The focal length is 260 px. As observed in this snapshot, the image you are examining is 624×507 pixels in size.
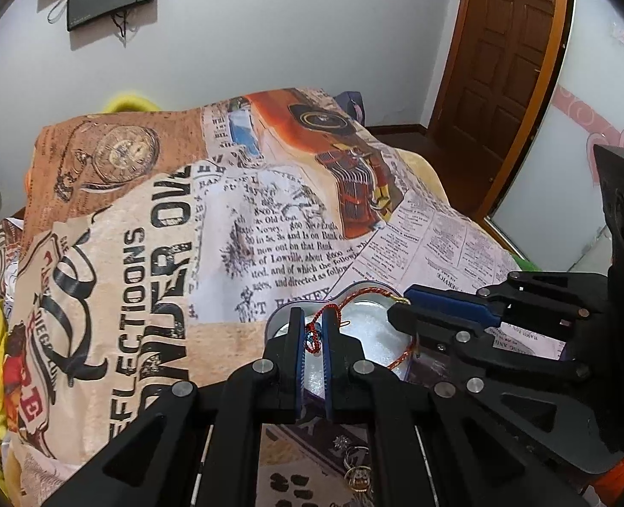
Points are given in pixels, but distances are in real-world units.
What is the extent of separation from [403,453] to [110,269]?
250mm

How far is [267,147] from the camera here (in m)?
0.439

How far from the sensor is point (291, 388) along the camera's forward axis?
0.075 m

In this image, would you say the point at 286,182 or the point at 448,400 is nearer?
the point at 448,400

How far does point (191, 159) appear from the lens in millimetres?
375

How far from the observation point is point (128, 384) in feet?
0.430

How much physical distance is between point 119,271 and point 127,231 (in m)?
0.039

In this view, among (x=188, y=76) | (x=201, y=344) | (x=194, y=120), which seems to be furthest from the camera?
(x=188, y=76)

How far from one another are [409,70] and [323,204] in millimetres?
1836

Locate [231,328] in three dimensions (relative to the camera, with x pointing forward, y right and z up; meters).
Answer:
(0.183, -0.060, -0.056)

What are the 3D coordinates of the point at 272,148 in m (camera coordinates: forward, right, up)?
(0.441, -0.071, 0.188)

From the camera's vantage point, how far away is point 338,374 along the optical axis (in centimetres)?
8.1

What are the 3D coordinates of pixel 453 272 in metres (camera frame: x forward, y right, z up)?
(0.230, 0.139, -0.019)

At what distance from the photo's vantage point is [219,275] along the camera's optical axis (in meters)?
0.193

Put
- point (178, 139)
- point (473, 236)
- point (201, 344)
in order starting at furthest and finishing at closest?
point (178, 139)
point (473, 236)
point (201, 344)

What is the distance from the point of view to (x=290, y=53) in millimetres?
1046

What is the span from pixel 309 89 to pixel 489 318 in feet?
2.267

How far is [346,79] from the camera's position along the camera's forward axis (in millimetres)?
1312

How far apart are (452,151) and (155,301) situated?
2.109 metres

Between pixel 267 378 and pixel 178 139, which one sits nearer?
pixel 267 378

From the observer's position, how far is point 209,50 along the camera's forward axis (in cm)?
85.0

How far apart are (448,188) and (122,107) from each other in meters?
1.832

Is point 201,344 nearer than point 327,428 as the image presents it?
No
